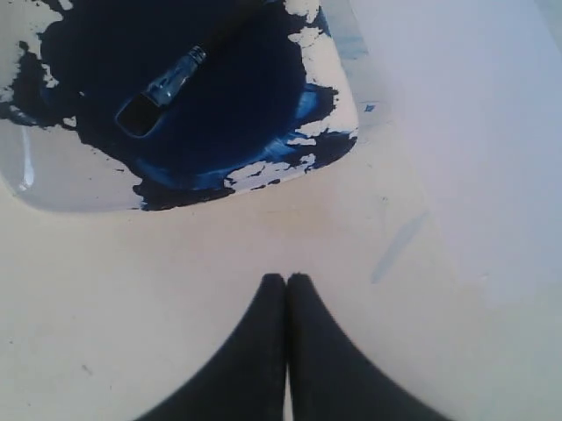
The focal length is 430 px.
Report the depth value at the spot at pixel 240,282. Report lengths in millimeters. The depth is 283 millimeters.
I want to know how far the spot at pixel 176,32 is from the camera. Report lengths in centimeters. Close to 32.4 centimeters.
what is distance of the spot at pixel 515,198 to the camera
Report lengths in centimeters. Its depth is about 35.7 centimeters.
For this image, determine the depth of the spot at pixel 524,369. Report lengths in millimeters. Maybe 307 millimeters.
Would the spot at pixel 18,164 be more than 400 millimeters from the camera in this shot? No
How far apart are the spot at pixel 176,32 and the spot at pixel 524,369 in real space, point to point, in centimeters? Best guess: 34.9 centimeters.
